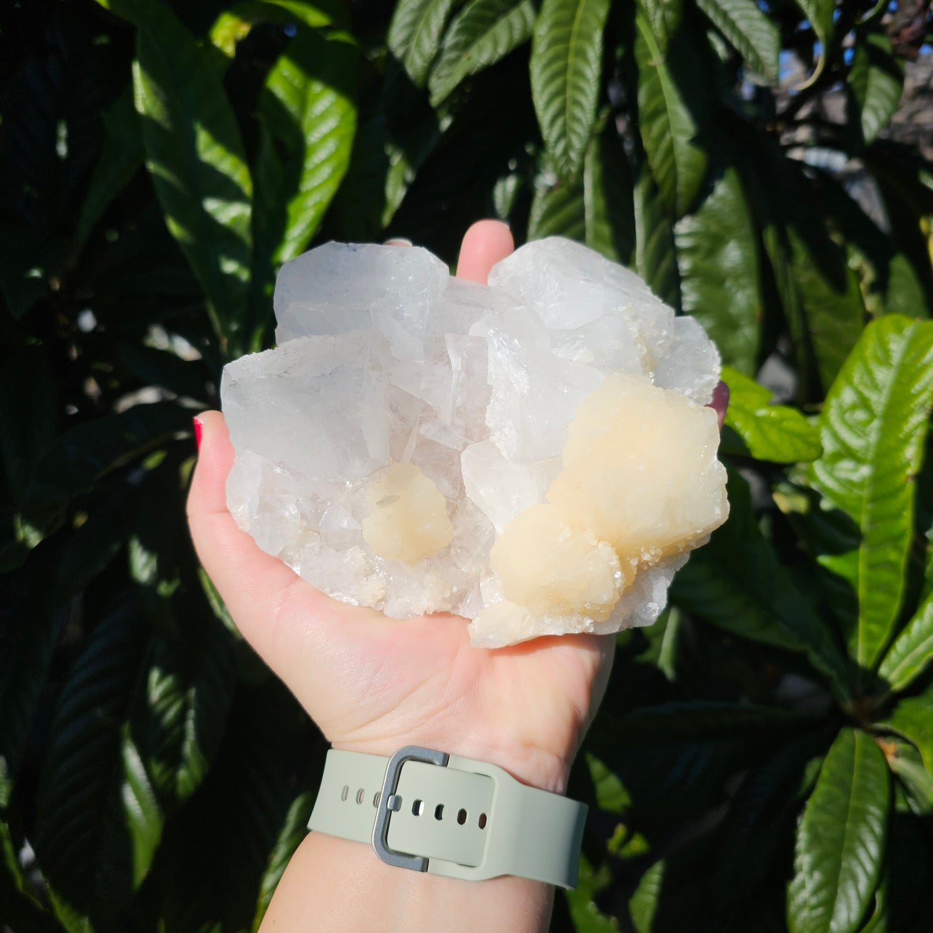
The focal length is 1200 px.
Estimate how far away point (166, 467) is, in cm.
36.8
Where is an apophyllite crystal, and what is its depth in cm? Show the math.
Pixel: (479, 440)
Endpoints: (221, 394), (725, 473)
Size in the image = √((725 − 221)² + (473 − 394)²) = 510 px
Actual size ≈ 11.8 cm
Distance from the camera = focal length × actual size ÷ size in the image = 1200 × 11.8 ÷ 510 = 27.8 cm
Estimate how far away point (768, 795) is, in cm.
33.2
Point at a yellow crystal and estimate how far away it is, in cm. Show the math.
Pixel: (556, 566)
Endpoints: (498, 538), (618, 596)
Size in the image = √((618 − 498)² + (596 − 538)²) = 133 px
Actual size ≈ 2.9 cm
Distance from the camera = focal length × actual size ÷ size in the image = 1200 × 2.9 ÷ 133 = 26.2 cm
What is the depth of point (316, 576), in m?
0.283
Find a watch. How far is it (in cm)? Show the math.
Pixel: (450, 817)
Endpoints: (321, 788), (578, 844)
Size in the image = √((578 − 321)² + (844 − 788)²) = 263 px
Actual size ≈ 5.8 cm
Distance from the camera = focal length × actual size ÷ size in the image = 1200 × 5.8 ÷ 263 = 26.5 cm
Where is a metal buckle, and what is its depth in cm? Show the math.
Pixel: (394, 805)
Endpoints: (388, 864), (411, 746)
Size in the image = √((411 − 388)² + (864 − 746)²) = 120 px
Actual size ≈ 2.6 cm
Distance from the camera = focal length × actual size ÷ size in the image = 1200 × 2.6 ÷ 120 = 26.0 cm
